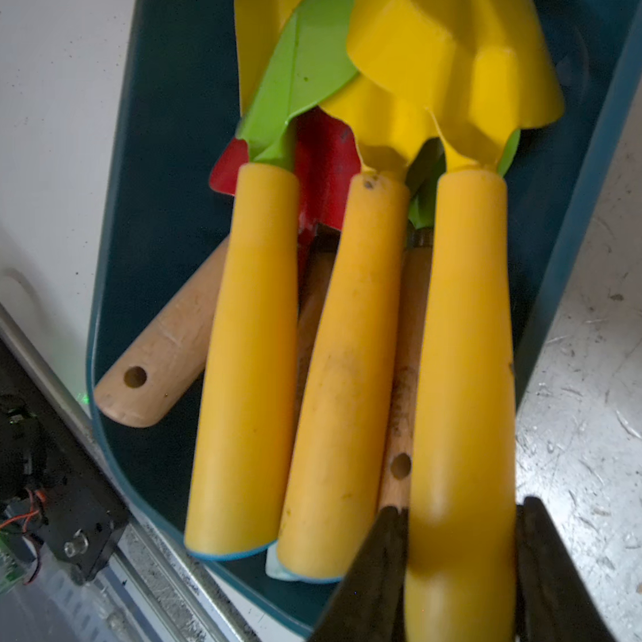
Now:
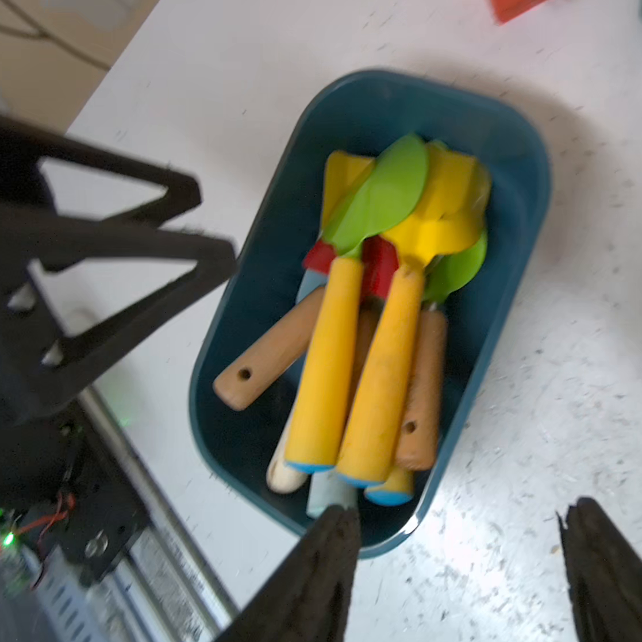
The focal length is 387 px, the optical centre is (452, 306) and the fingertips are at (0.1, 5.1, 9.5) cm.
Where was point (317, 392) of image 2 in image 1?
[225, 427]
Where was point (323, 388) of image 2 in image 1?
[234, 419]
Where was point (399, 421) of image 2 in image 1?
[381, 458]
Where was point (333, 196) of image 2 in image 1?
[258, 53]
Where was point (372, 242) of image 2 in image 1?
[314, 124]
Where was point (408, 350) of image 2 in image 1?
[385, 330]
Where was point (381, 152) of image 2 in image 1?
out of view
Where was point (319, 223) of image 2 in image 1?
[238, 100]
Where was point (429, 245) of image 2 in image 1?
[412, 123]
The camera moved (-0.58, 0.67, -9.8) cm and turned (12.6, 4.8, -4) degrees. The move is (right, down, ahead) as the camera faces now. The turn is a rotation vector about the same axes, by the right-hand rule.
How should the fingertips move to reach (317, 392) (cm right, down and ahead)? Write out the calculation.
In image 1: (225, 427)
Lens distortion: small
Without the rotation = (225, 427) rotated by (-12.6, -4.8, 4) degrees = (140, 519)
Disparity in x = 140 - 317 = -177 px
Pixels from centre = 140 - 452 = -312 px
Depth = (focal length * move right - pixels from centre * move ahead) / disparity = (387 * (-0.58) - (-312) * (-9.8)) / (-177) = (-224.46 - 3057.6) / (-177) = -3282.06 / (-177) = 18.5 cm
Right of the camera ≈ -6.4 cm
Down from the camera ≈ 3.8 cm
From the fingertips = (right, down, depth) - fingertips = (-6.4, 3.8, 18.5) - (0.1, 5.1, 9.5) = (-6.5, -1.3, 9.0) cm
Between the fingers? no
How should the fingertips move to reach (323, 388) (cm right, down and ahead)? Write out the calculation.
In image 1: (234, 419)
Lens distortion: small
Without the rotation = (234, 419) rotated by (-12.6, -4.8, 4) degrees = (153, 509)
Disparity in x = 153 - 323 = -170 px
Pixels from centre = 153 - 452 = -299 px
Depth = (focal length * move right - pixels from centre * move ahead) / disparity = (387 * (-0.58) - (-299) * (-9.8)) / (-170) = (-224.46 - 2930.2) / (-170) = -3154.66 / (-170) = 18.6 cm
Right of the camera ≈ -6.2 cm
Down from the camera ≈ 3.6 cm
From the fingertips = (right, down, depth) - fingertips = (-6.2, 3.6, 18.6) - (0.1, 5.1, 9.5) = (-6.3, -1.5, 9.1) cm
Between the fingers? no
